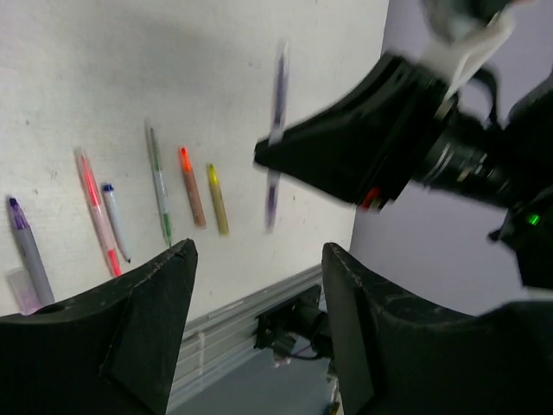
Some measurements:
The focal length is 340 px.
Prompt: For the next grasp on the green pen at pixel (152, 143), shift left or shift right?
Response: left

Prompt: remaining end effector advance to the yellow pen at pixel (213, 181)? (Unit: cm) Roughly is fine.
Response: 22 cm

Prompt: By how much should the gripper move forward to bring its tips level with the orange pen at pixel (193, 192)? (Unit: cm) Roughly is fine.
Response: 19 cm

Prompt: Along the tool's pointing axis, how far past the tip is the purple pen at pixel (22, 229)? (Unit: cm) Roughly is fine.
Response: 8 cm

